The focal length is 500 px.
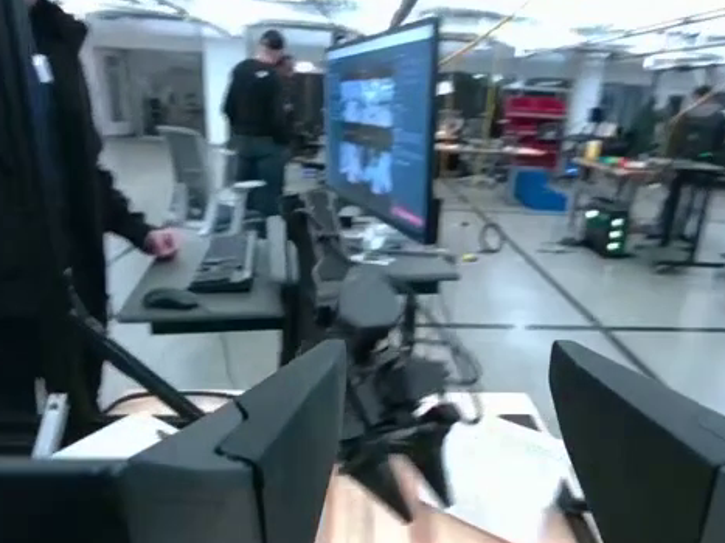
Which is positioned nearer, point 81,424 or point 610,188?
point 81,424

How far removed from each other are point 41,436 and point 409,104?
0.850 meters

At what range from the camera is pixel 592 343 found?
301.9 cm

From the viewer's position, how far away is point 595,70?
489.7 centimetres

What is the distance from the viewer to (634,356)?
9.619ft

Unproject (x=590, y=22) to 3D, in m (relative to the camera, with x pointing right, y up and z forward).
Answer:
(2.225, 2.430, 4.734)

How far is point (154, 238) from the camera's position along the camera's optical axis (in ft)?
4.582

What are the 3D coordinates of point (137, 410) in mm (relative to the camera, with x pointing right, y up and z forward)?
(-382, -238, 891)

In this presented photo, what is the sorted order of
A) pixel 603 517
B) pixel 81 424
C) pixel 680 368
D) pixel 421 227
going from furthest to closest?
1. pixel 680 368
2. pixel 421 227
3. pixel 81 424
4. pixel 603 517

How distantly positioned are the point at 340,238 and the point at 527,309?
10.020 ft

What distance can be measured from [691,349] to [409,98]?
116.07 inches

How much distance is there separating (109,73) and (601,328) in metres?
4.411

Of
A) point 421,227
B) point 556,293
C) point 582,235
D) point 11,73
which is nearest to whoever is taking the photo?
point 11,73

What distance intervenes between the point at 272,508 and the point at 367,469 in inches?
16.78

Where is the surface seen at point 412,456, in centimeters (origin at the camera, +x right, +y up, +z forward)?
(5.3, -19.5, 52.8)

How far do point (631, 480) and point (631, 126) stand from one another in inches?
219.65

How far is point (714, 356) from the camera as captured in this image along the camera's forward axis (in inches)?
117.12

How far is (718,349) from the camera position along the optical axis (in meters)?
3.042

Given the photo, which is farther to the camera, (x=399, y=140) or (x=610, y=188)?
(x=610, y=188)

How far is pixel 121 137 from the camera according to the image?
4621 millimetres

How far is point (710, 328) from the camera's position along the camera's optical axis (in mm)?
3286

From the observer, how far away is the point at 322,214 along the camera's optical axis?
70.5cm

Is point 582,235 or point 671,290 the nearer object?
point 671,290
